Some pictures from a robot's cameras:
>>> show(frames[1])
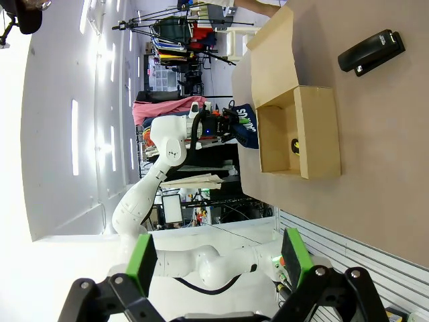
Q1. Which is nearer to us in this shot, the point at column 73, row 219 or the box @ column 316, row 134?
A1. the box @ column 316, row 134

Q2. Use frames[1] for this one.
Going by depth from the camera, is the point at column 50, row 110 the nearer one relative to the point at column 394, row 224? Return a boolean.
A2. false

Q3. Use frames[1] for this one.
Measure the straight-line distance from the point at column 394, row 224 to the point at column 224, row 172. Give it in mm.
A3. 1863 mm

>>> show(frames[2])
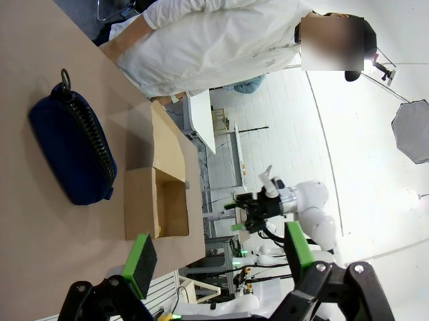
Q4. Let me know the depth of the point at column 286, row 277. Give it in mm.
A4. 2829 mm

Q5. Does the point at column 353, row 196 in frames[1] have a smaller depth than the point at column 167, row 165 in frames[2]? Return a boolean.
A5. true

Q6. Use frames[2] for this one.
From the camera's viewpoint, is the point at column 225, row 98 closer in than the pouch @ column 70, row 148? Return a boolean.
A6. false

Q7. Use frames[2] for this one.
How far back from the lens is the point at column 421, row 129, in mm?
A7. 1063 mm

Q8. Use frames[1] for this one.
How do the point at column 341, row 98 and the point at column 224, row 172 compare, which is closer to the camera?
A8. the point at column 341, row 98

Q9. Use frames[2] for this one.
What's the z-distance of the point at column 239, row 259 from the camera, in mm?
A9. 2640 mm

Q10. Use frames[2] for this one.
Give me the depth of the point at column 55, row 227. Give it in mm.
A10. 347 mm

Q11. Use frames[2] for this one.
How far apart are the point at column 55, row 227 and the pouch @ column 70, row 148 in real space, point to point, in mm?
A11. 143 mm

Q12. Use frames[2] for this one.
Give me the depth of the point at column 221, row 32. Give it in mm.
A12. 647 mm

